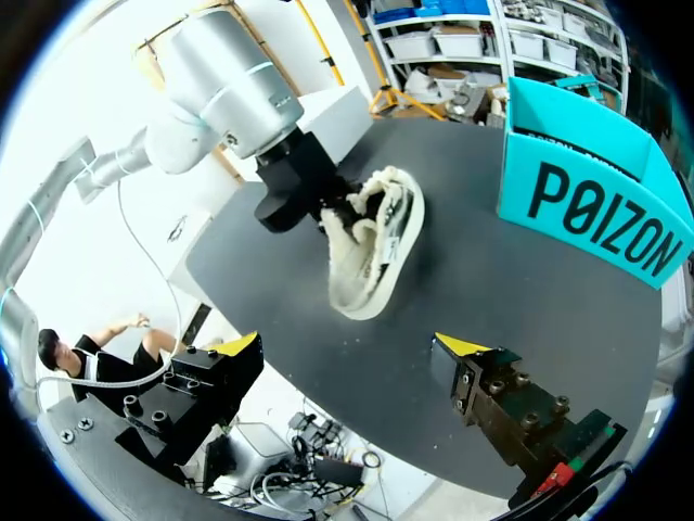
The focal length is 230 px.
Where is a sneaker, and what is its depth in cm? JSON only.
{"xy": [374, 259], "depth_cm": 28.1}
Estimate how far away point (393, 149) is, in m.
0.498
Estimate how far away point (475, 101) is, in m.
1.215
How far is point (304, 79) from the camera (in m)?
1.469
